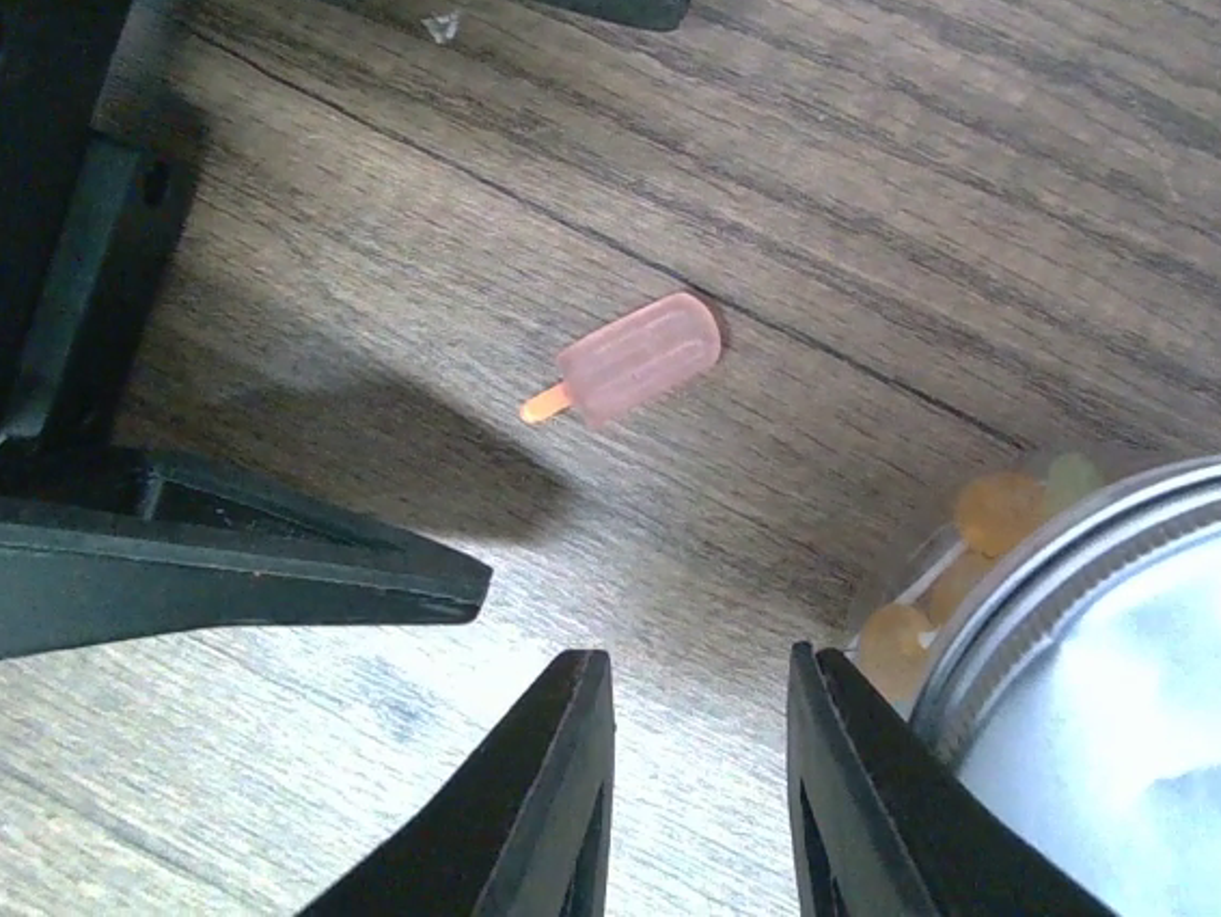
> how wide would u say the pink popsicle-shaped candy is
Reply in plain English.
About 1.4 cm across.
> What's farther from the viewpoint: the pink popsicle-shaped candy or the lid at column 1155, row 700? Reply in plain English.
The farther one is the pink popsicle-shaped candy.
